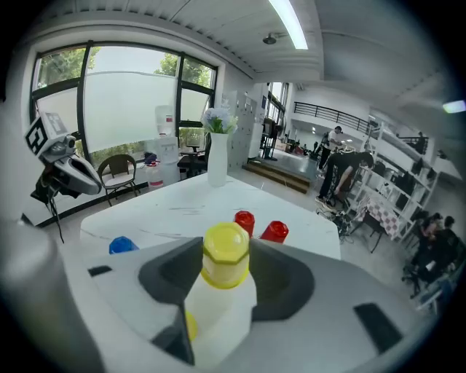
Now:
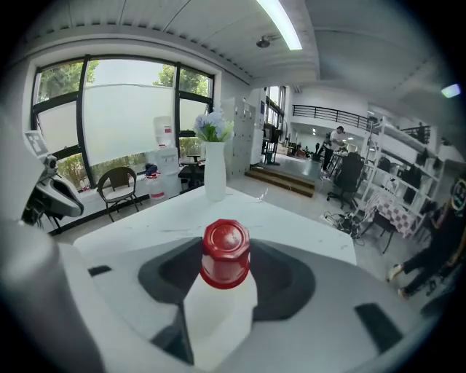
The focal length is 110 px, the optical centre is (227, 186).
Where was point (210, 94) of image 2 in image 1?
[212, 85]
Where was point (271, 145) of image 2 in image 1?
[270, 140]
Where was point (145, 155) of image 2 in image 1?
[144, 144]
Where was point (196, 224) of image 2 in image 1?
[200, 205]
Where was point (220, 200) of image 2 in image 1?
[220, 186]
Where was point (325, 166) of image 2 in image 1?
[322, 165]
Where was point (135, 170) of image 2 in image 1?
[135, 158]
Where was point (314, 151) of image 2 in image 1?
[312, 149]
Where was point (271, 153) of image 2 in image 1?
[269, 148]
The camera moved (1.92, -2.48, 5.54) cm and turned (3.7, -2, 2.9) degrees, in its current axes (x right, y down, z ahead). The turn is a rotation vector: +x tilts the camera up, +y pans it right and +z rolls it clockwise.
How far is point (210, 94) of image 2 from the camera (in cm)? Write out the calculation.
Same point in image 1: (212, 85)
Lens distortion: too large to triangulate
Depth ≈ 218.0 cm
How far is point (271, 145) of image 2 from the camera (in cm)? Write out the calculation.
Same point in image 1: (270, 140)
Lens distortion: small
With the camera's turn undone = (270, 140) rotated by (-3.7, 2, -2.9) degrees = (271, 145)
Parallax in x = 271 − 271 = 0 px, too small to triangulate
Depth ≈ 415.8 cm
